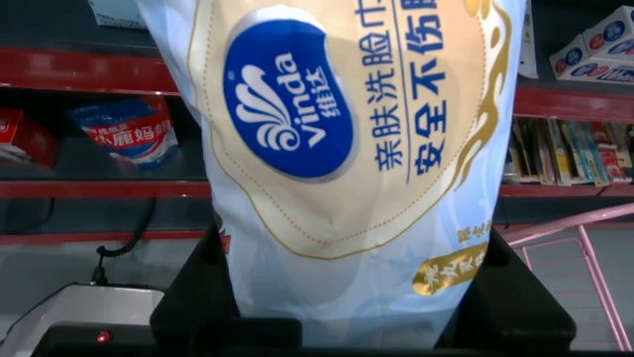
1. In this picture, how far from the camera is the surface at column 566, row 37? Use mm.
405 mm
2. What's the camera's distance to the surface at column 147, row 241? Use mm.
1044 mm
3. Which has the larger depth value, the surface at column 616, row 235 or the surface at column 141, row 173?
the surface at column 616, row 235
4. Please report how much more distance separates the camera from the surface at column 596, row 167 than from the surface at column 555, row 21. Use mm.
476 mm
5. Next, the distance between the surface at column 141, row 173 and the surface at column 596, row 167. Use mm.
1157 mm
